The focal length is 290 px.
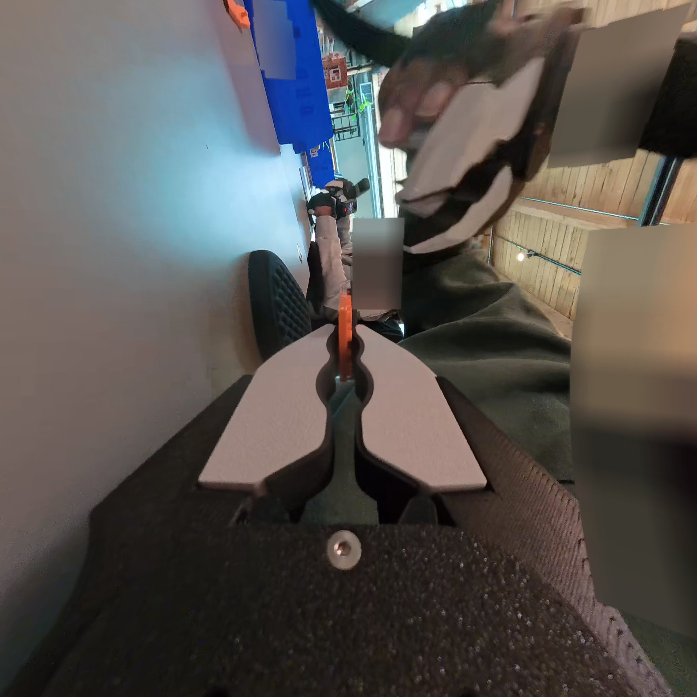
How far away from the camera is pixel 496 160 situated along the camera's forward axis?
0.167m

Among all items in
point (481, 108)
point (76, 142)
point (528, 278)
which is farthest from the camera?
point (528, 278)

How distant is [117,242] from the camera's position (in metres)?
0.113

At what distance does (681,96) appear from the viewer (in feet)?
0.459

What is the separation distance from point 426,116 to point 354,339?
11.3 cm

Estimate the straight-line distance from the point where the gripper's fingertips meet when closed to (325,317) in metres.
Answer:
0.658

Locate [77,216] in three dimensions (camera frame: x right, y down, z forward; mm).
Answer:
(-91, -44, 98)

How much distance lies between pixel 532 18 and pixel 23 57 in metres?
0.191

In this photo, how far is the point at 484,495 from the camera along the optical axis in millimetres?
62

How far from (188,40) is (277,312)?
0.202m

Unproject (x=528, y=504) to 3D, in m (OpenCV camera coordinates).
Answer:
(0.037, 0.032, 0.060)

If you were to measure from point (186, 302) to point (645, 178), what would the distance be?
381.8cm

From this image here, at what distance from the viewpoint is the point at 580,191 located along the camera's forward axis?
320.4 centimetres

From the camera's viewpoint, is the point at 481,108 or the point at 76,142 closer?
the point at 76,142

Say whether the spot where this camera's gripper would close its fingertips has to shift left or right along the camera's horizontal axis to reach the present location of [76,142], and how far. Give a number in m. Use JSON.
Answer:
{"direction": "left", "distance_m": 0.094}

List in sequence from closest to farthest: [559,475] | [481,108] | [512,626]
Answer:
1. [512,626]
2. [481,108]
3. [559,475]

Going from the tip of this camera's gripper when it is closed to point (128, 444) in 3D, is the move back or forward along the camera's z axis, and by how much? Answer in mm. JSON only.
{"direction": "back", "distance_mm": 41}

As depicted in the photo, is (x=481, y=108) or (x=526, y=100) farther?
(x=526, y=100)

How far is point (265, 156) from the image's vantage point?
396 mm

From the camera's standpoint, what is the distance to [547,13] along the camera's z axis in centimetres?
13.1

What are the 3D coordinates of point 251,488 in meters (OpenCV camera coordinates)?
(-0.021, 0.030, 0.062)

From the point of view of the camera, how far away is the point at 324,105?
504 millimetres

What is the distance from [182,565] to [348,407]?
235 mm

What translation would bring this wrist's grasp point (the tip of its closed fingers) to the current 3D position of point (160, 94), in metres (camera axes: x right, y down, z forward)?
(-0.102, -0.131, 0.018)

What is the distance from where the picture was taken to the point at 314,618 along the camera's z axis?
0.136ft

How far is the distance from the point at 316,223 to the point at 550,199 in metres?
4.159

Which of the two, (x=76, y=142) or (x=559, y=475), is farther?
(x=559, y=475)
